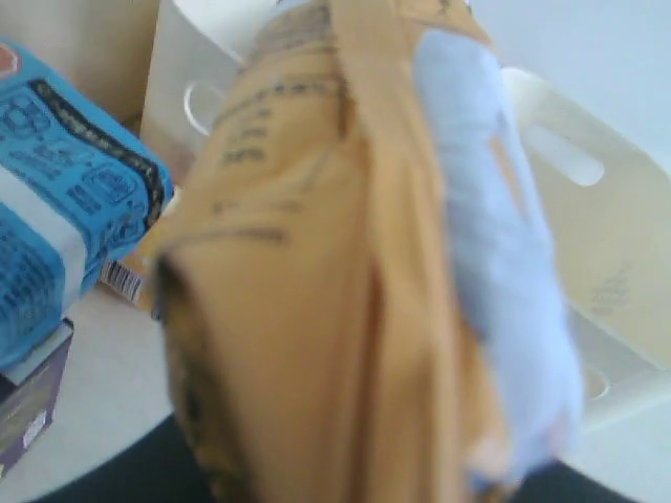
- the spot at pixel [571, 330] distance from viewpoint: 0.25 meters.
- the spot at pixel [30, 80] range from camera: 0.20 meters.
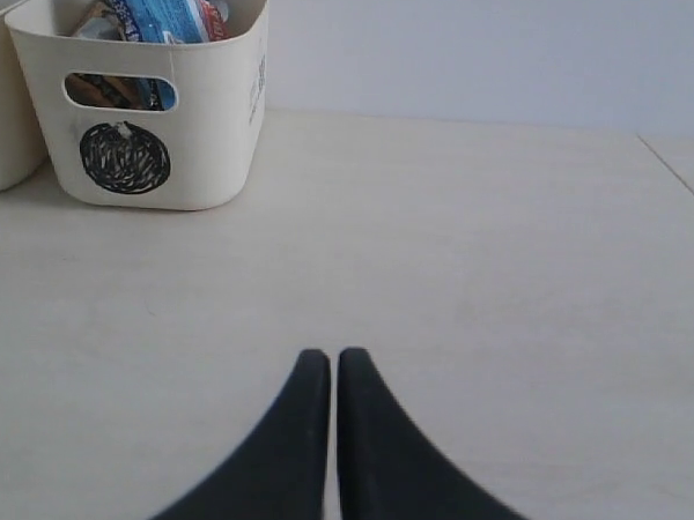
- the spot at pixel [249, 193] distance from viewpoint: 0.51 meters.
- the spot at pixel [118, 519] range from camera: 0.27 meters.
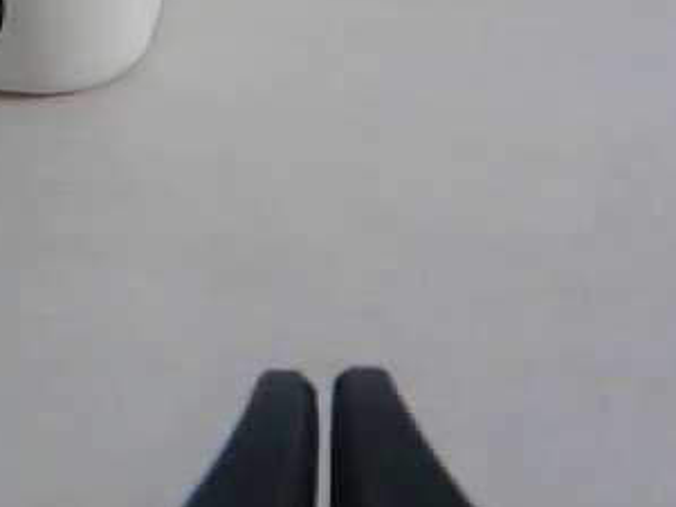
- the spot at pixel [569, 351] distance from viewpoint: 0.38 meters.
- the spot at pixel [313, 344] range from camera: 0.37 meters.
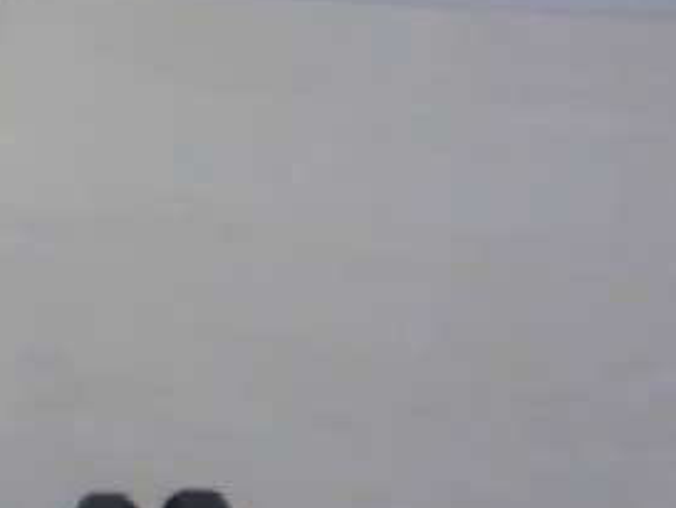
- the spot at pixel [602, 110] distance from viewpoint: 0.60 meters.
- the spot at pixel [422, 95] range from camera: 0.59 meters.
